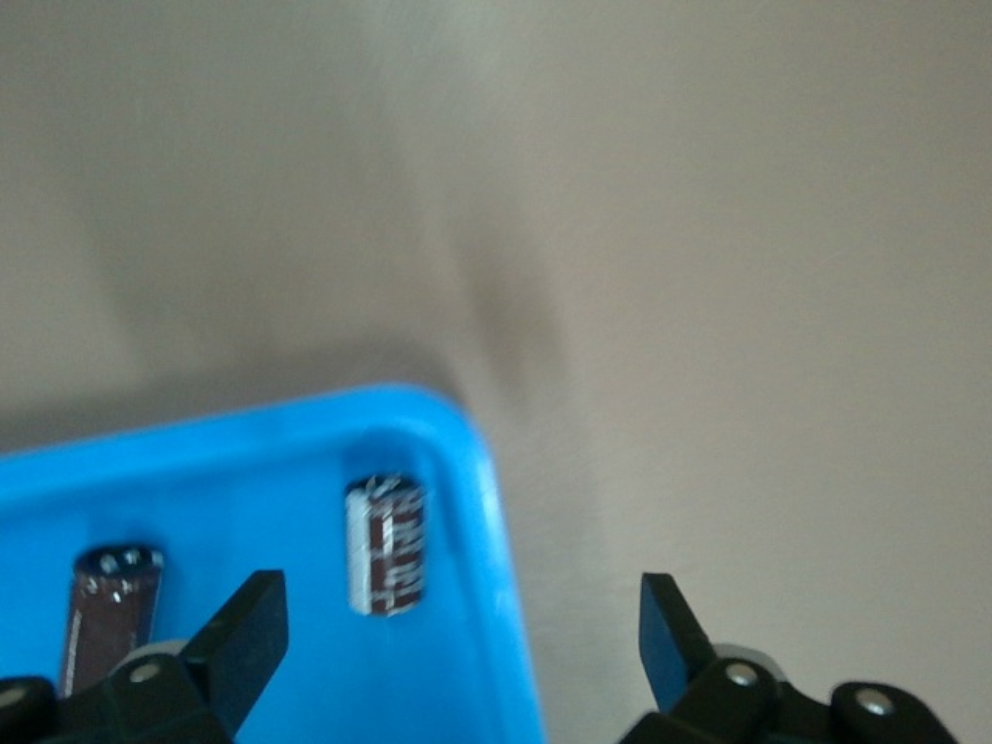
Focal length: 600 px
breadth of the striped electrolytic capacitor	2.7 cm
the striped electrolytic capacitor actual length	4.9 cm
